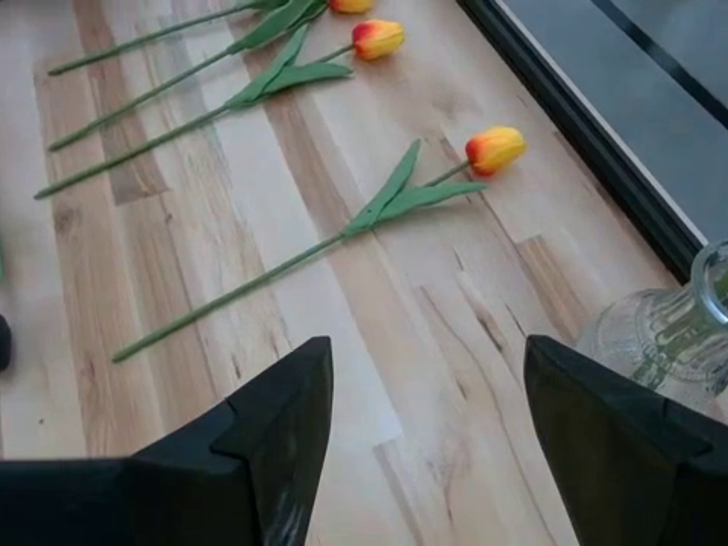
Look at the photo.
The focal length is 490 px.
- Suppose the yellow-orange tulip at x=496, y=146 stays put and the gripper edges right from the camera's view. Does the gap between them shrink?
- yes
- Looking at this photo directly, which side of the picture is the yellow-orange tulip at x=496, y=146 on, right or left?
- right
